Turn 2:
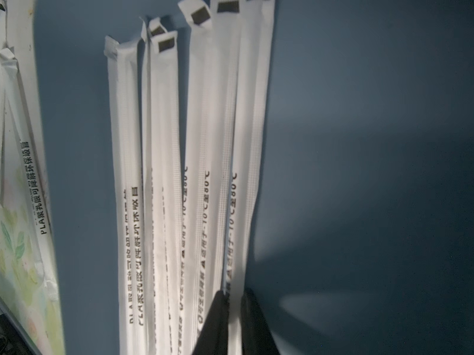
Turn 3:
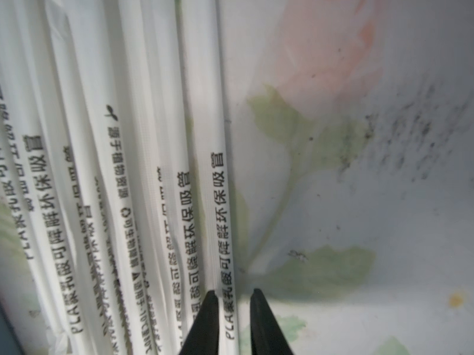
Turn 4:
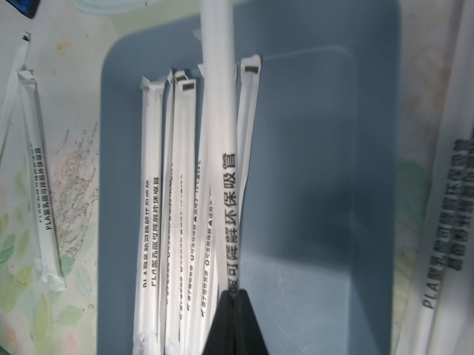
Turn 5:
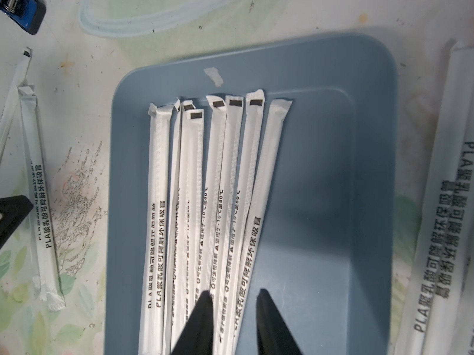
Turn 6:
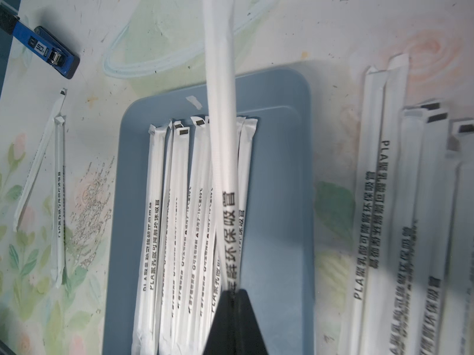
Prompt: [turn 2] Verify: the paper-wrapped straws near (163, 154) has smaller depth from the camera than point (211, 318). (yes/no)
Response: No.

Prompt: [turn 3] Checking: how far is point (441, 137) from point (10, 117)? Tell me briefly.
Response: Approximately 18.1 cm.

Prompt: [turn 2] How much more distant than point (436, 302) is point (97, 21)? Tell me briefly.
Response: by 4.5 cm

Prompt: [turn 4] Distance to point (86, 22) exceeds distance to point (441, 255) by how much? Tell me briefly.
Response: 9.7 cm, approximately.

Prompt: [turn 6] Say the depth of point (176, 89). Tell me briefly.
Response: 24.3 cm or so.

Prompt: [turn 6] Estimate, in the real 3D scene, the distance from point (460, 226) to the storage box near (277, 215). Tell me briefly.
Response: About 11.9 cm apart.

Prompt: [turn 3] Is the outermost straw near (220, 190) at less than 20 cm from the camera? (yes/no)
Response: Yes.

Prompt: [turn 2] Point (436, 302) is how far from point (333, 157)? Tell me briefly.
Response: 5.5 cm or so.

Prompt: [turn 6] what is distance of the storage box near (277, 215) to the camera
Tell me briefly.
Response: I'd say 18.2 cm.

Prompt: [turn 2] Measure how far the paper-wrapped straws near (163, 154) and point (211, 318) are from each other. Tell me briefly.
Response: My estimate is 7.4 cm.

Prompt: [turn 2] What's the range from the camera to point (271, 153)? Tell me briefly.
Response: Looks like 8.3 cm.

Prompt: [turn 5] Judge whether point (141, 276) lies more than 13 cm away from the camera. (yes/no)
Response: Yes.

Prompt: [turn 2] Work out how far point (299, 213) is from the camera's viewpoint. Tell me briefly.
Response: Around 8.2 cm.

